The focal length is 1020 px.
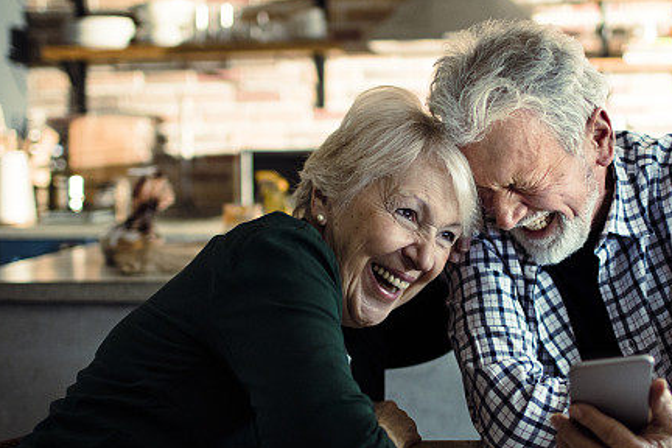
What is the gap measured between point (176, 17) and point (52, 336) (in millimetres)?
2220

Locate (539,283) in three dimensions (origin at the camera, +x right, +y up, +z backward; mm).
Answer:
(344, -102, -1719)

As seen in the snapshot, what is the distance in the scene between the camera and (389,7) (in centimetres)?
457

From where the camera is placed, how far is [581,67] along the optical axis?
1.64 meters

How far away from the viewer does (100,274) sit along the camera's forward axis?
2.67 metres

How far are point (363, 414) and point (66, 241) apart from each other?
3.13 m

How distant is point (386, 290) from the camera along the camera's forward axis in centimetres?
151

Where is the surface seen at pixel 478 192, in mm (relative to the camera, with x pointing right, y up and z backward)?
(227, 51, -1622)

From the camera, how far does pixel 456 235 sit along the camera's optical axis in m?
1.51

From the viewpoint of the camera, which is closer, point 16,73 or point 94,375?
point 94,375

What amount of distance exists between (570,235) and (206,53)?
3.02m

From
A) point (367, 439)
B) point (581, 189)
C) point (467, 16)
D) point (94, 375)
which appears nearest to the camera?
point (367, 439)

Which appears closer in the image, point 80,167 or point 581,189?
point 581,189

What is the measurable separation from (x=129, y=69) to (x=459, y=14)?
1561 mm

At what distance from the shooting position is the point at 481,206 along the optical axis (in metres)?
1.65

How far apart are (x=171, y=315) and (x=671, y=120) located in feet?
11.4

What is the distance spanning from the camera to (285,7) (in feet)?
15.1

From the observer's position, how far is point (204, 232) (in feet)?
13.0

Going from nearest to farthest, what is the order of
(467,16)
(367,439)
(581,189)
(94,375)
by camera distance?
1. (367,439)
2. (94,375)
3. (581,189)
4. (467,16)

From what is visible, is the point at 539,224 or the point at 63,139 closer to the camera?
the point at 539,224

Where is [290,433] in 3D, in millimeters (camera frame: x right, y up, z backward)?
(-50, -228, -1117)

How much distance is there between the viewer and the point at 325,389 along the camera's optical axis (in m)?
1.12

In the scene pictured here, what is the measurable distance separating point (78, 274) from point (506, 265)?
1356 millimetres
